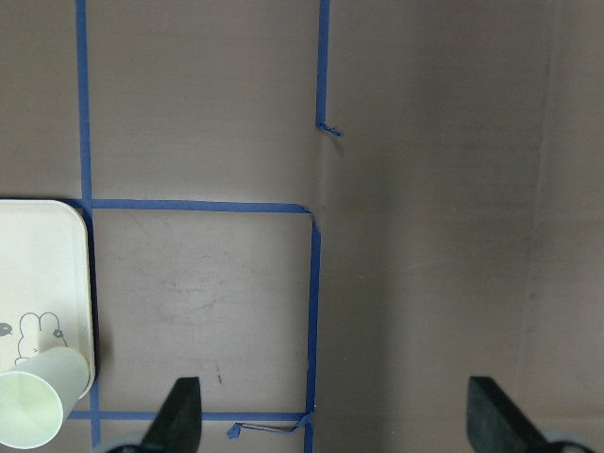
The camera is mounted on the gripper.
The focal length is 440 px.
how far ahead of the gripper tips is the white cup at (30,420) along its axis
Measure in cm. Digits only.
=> 25.0
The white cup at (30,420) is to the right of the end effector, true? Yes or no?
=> no
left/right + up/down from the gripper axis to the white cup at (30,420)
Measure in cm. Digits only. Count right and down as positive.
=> [-28.5, 16.2]
